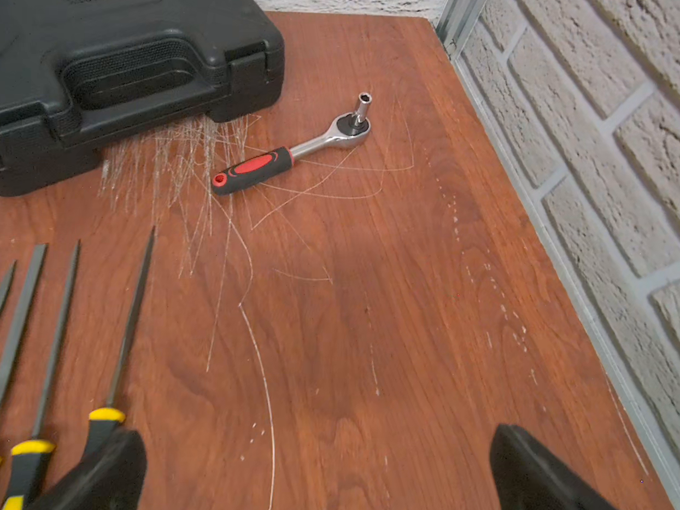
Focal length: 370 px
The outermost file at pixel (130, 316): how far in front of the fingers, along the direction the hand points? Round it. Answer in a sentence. The forward distance from the fingertips along the approach axis to the outermost file at pixel (130, 316) is 12 cm.
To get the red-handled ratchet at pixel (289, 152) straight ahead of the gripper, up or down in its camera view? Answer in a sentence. For the jaws to point directly at the red-handled ratchet at pixel (289, 152), the camera frame direction is up.
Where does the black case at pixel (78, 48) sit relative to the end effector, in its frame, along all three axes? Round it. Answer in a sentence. Getting the fingertips onto the black case at pixel (78, 48) requires moving 17 cm left, 9 cm up and 22 cm forward.
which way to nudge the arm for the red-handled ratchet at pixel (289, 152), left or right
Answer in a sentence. To center on the red-handled ratchet at pixel (289, 152), the arm must translate left.
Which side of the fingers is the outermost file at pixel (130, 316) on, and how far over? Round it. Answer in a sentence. Lining my fingers up with the outermost file at pixel (130, 316) takes a sideways move of 12 cm left.
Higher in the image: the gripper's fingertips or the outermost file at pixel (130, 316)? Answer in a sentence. In the image, the outermost file at pixel (130, 316) appears higher than the gripper's fingertips.
